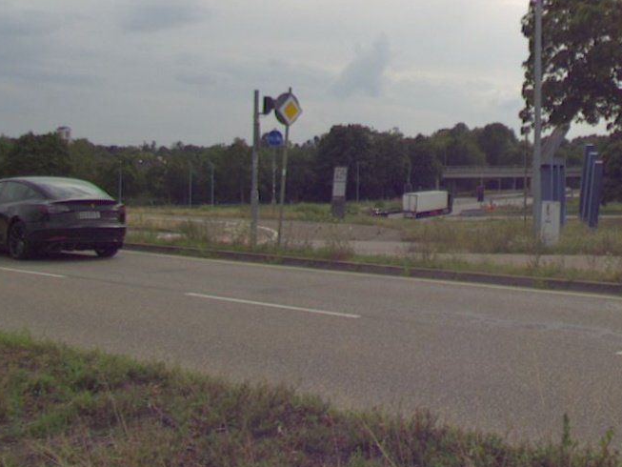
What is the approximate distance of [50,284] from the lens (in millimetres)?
13420

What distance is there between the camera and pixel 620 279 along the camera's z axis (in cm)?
1246

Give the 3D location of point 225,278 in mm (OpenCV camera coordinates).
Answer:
(-1212, 625, 14412)

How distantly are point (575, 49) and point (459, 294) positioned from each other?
1932 cm

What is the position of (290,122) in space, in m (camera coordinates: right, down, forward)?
(-0.35, -2.03, 18.04)

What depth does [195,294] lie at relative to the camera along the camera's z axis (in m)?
12.2

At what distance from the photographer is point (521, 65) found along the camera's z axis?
35411 mm

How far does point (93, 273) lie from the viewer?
15217mm

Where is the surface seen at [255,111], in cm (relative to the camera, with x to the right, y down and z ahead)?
(-125, -277, 2237)

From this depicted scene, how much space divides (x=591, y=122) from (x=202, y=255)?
18.0 meters

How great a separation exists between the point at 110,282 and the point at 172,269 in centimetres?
238

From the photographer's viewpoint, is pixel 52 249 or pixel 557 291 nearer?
pixel 557 291

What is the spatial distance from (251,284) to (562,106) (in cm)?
2585

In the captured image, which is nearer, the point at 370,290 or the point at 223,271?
the point at 370,290

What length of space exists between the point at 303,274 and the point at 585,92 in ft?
64.8

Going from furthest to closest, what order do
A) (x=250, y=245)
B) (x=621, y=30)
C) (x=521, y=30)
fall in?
(x=521, y=30)
(x=621, y=30)
(x=250, y=245)

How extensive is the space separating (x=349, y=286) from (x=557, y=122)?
68.4 feet

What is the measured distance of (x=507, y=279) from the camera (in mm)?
13504

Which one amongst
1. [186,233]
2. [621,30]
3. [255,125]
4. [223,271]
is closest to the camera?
[223,271]

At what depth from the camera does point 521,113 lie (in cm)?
3245

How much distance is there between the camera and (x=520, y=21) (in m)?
31.9

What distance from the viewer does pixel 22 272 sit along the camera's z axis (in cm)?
1564

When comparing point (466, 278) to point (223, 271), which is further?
point (223, 271)
